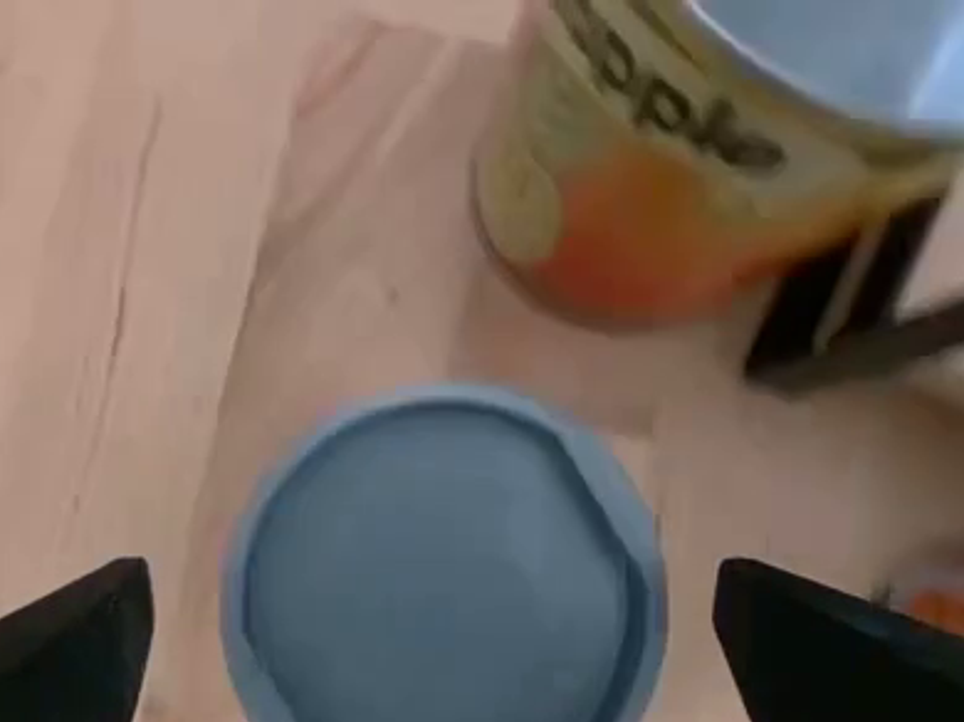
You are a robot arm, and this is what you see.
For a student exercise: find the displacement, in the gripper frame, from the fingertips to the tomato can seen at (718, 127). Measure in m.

0.028m to the right; 0.058m up; 0.001m back

